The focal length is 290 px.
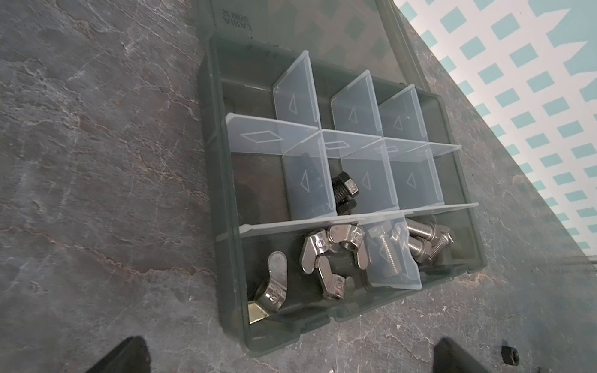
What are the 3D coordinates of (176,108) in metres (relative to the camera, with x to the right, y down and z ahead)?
(-0.094, -0.056, 0.217)

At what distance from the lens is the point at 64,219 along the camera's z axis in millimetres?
161

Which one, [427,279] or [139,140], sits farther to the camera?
[427,279]

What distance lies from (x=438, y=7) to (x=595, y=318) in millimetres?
701

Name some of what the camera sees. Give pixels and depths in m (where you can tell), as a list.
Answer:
- divider (308, 183): 0.229 m
- containers (221, 228)

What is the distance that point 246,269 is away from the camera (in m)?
0.213

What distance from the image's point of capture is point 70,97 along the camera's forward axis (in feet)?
0.586

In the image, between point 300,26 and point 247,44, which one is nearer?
point 247,44

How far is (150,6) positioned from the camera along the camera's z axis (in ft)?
0.743

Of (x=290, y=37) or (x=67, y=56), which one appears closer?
(x=67, y=56)

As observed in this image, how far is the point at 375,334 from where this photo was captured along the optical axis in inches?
10.81

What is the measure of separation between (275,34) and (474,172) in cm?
38.2

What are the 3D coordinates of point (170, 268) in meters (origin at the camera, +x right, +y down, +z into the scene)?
(-0.085, 0.051, 0.186)

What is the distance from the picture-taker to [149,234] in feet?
0.607

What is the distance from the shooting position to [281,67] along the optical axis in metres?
0.247

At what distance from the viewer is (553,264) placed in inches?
22.94

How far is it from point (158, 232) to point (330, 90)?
20.5 centimetres

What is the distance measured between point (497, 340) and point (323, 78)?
39.7 centimetres
